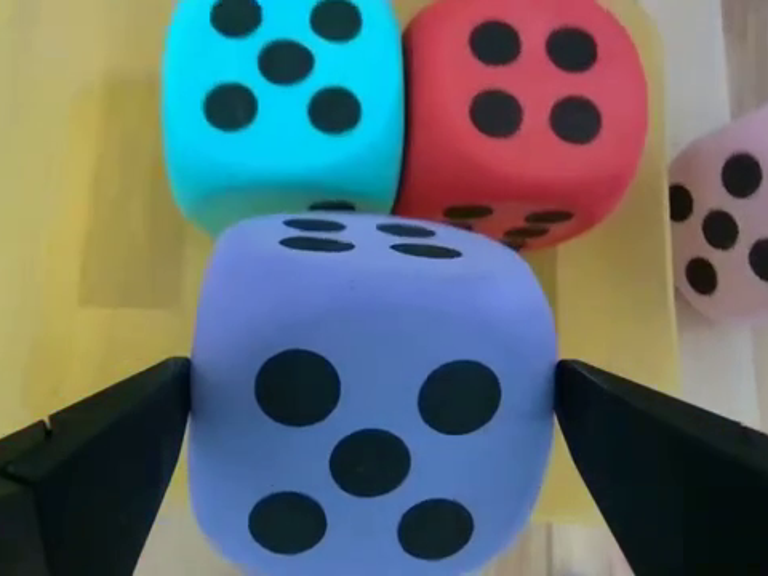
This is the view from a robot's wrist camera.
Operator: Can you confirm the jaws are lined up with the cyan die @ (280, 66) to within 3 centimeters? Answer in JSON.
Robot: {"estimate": false}
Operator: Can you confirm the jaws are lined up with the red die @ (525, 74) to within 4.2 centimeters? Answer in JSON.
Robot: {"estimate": false}
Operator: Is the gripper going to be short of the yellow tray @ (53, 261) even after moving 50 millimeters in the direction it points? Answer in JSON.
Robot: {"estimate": true}
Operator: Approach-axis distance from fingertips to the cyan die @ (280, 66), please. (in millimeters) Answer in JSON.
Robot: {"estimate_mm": 81}
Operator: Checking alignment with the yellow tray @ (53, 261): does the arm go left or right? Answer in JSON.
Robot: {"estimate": "left"}
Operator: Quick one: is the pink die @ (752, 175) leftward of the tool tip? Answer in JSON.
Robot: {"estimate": false}
